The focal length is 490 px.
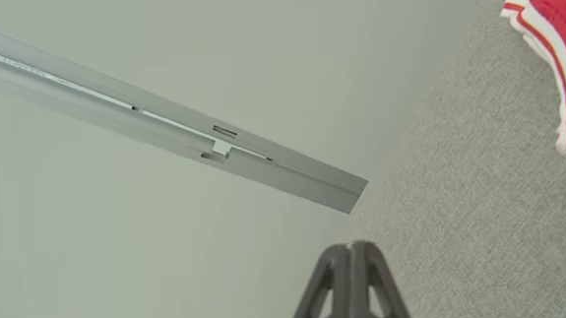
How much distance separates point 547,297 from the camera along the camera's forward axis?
0.619 ft

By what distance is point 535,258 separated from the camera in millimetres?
204

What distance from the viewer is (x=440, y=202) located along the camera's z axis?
1.000 feet

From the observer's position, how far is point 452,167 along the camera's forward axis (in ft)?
1.01

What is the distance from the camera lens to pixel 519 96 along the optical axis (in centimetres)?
26.6

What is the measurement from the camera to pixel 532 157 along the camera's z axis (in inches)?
9.21

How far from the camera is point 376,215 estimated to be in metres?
0.41
